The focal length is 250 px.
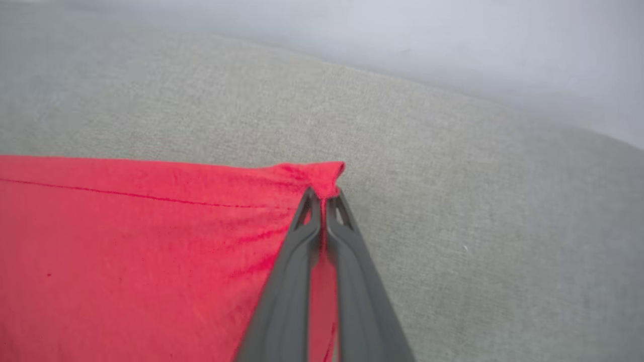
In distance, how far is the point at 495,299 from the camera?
17.3 centimetres

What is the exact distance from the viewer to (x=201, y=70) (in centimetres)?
25.5

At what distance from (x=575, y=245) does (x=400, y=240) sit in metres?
0.14

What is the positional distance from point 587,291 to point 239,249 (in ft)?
0.87

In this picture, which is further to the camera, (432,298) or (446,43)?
(446,43)

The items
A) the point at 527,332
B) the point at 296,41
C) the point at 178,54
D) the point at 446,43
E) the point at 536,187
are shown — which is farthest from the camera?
the point at 296,41

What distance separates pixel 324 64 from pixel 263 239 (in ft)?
0.64

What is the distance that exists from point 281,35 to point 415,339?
0.43 m

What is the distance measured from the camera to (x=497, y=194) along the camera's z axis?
7.99 inches

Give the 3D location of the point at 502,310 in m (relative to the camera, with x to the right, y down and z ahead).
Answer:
(0.131, 0.096, 0.170)

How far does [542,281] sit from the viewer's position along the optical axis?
0.18m

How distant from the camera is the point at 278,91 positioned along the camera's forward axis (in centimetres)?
24.5

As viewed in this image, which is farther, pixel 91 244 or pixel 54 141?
pixel 54 141

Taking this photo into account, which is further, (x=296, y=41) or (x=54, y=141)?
(x=296, y=41)

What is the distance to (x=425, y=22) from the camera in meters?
0.31

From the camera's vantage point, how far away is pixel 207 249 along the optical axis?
6.70 inches

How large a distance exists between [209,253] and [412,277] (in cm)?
14.6

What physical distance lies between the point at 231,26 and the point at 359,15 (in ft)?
0.72

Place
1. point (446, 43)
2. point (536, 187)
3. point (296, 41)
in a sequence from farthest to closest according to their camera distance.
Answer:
point (296, 41) → point (446, 43) → point (536, 187)

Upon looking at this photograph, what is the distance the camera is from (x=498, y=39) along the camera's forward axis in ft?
0.99

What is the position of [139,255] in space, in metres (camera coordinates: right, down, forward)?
(-0.128, 0.056, 0.171)

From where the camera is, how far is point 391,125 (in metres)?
0.23

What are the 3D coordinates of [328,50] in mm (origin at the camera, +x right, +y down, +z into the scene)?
(14, -207, 396)
